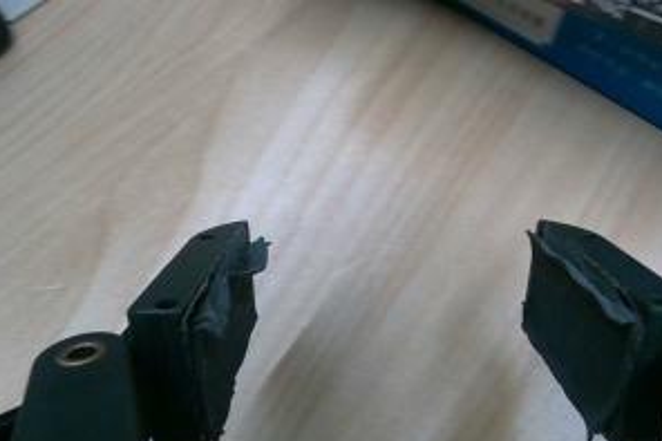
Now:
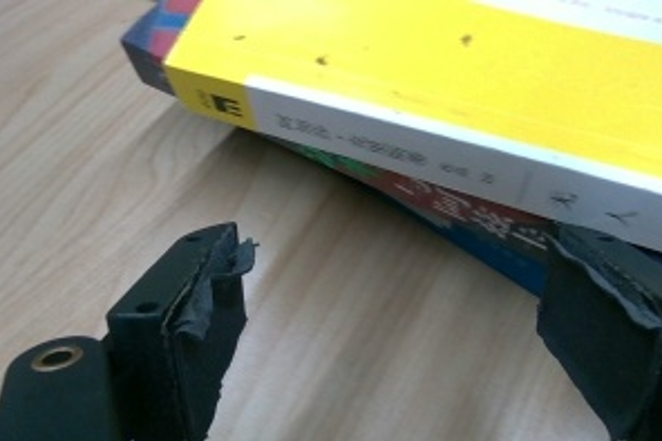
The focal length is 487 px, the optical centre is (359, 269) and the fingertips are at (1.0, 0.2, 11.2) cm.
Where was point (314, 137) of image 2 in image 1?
out of view
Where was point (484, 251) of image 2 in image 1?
[583, 69]
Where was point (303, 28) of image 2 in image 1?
out of view
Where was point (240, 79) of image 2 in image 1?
out of view
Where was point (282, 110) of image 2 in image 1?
out of view
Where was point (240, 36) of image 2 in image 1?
out of view
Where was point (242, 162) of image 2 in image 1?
out of view
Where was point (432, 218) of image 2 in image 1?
[530, 33]
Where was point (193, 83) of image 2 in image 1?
out of view
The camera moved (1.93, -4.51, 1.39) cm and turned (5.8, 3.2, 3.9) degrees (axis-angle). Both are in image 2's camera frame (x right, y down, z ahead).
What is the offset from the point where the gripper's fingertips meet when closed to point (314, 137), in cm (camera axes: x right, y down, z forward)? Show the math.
Same point in image 1: out of view, so can't triangulate
Estimated depth: about 12.1 cm
Right of the camera = (x - centre x) * depth / focal length = (314 - 359) * 12.1 / 487 = -1.1 cm
Down from the camera = (y - centre y) * depth / focal length = (137 - 269) * 12.1 / 487 = -3.3 cm
From the fingertips = (right, down, depth) - fingertips = (-1.1, -3.3, 12.1) - (1.0, 0.2, 11.2) = (-2.1, -3.5, 0.9) cm
Between the fingers? no
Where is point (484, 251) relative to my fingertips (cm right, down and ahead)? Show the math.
Same point in image 1: (583, 69)
Lens distortion: small
Corrected for the turn = (583, 69) rotated by (-5.8, -3.2, -3.9) degrees = (532, 115)
Disparity in y = 115 - 251 = -136 px
Pixels from centre = 115 - 269 = -154 px
Depth = (focal length * move down - pixels from centre * move ahead) / disparity = (487 * (-4.51) - (-154) * 1.39) / (-136) = (-2196.37 - (-214.06)) / (-136) = -1982.31 / (-136) = 14.6 cm
Right of the camera = (x - centre x) * depth / focal length = (484 - 359) * 14.6 / 487 = 3.7 cm
Down from the camera = (y - centre y) * depth / focal length = (251 - 269) * 14.6 / 487 = -0.5 cm
From the fingertips = (right, down, depth) - fingertips = (3.7, -0.5, 14.6) - (1.0, 0.2, 11.2) = (2.7, -0.7, 3.4) cm
Between the fingers? no
